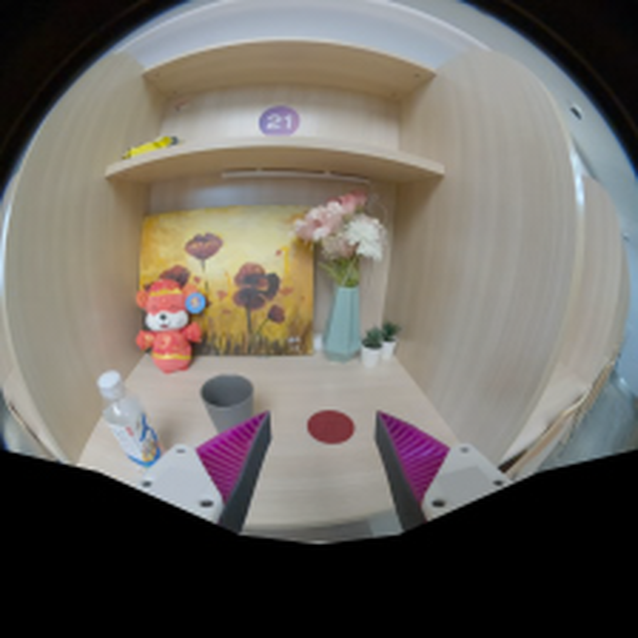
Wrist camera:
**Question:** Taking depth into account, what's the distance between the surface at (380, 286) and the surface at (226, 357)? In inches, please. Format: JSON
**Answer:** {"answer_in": 20.0}

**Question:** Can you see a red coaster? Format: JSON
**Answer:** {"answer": true}

